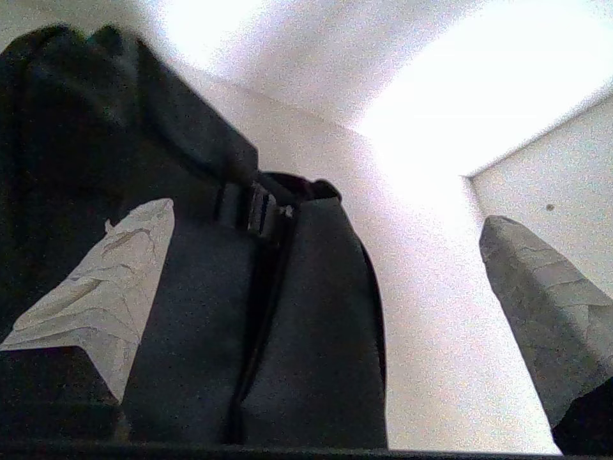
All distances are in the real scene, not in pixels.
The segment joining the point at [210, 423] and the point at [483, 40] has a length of 0.456 m.
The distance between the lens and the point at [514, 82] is 0.521 m.
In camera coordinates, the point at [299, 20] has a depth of 0.393 m.
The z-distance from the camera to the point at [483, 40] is 0.453 m.
